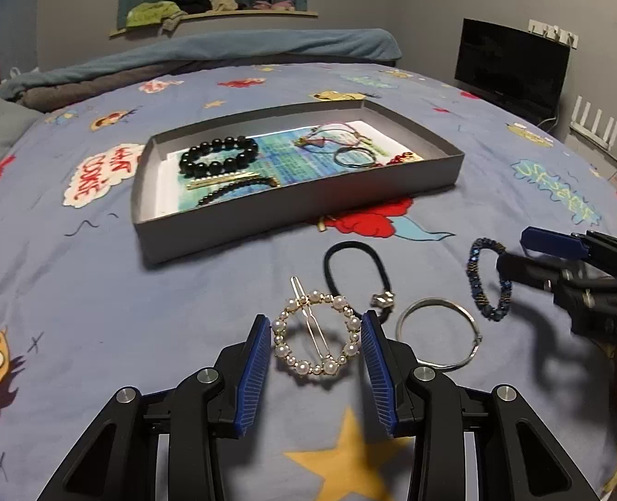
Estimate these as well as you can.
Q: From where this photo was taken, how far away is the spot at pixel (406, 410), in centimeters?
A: 6.4 cm.
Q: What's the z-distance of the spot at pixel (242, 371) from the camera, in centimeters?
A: The depth is 8.0 cm.
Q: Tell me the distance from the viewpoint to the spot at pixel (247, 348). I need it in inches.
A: Around 3.6 in.
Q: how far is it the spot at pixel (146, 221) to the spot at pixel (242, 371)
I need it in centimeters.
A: That's roughly 12.4 cm.
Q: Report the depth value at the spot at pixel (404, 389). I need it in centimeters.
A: About 7.1 cm from the camera.
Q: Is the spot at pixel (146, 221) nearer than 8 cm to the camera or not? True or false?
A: False
